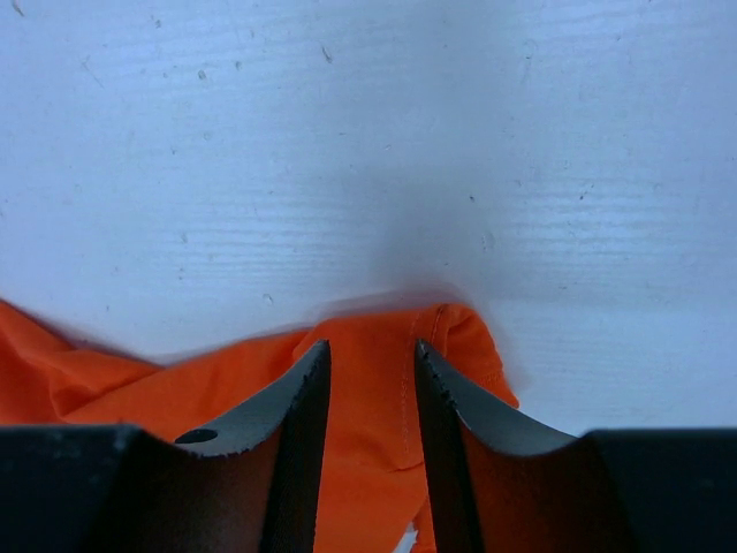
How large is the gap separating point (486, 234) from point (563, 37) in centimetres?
6.3

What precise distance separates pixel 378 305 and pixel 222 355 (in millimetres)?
74

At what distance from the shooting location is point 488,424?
0.081 m

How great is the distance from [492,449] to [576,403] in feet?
0.461

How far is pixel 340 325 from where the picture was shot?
6.97 inches

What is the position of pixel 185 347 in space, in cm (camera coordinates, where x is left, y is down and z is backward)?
(8.7, 2.9, -20.4)

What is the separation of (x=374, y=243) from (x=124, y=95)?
0.102m

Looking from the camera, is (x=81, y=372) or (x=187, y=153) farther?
(x=81, y=372)

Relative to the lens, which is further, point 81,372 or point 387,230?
point 81,372

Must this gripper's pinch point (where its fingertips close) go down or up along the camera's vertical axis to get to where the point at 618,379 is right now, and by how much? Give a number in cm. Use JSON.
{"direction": "down", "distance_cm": 2.0}

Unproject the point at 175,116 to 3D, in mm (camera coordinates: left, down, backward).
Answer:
(71, -58, -157)

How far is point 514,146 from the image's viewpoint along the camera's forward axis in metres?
0.144

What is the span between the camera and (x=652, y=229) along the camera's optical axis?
0.487 feet

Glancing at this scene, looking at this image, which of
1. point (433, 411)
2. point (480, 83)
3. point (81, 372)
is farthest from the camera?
point (81, 372)

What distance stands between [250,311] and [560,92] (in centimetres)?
13.9

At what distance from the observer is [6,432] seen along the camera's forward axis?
3.4 cm

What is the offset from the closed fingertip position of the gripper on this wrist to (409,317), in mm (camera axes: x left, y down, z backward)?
(-13, -5, -22)

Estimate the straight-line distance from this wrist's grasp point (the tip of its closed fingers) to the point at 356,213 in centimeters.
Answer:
4.5

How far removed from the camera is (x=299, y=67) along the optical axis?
5.65 inches

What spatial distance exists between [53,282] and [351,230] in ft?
0.462

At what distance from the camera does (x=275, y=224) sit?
17.0 cm

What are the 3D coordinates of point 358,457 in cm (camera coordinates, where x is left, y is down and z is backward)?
(0.8, 7.1, -18.6)

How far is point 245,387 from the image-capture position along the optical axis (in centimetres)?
19.4

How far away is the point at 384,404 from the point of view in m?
0.179

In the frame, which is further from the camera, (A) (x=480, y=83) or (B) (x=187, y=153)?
(B) (x=187, y=153)

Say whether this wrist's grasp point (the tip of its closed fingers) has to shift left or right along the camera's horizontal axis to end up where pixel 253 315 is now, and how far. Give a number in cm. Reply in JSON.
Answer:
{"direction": "left", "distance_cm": 5.0}

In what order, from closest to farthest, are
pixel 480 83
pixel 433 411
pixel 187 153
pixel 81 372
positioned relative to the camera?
pixel 433 411, pixel 480 83, pixel 187 153, pixel 81 372
